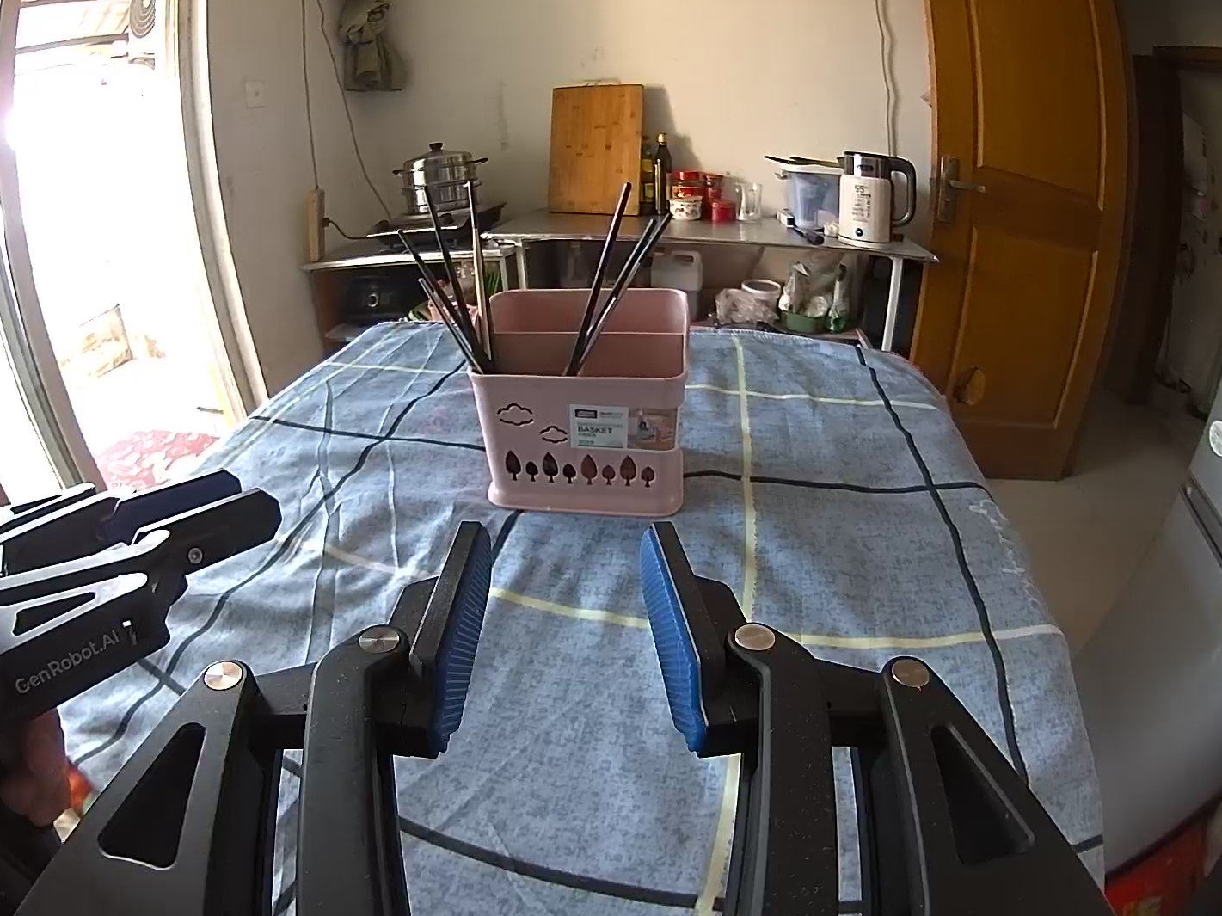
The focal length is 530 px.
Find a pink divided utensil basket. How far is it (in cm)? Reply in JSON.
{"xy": [591, 443], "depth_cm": 36.4}
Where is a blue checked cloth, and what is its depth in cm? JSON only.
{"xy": [567, 815], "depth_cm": 18.8}
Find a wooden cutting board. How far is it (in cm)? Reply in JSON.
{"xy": [596, 120], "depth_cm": 153.4}
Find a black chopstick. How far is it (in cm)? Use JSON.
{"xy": [576, 353], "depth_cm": 34.6}
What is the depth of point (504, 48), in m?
1.528
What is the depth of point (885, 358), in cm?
57.5
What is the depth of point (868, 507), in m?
0.352
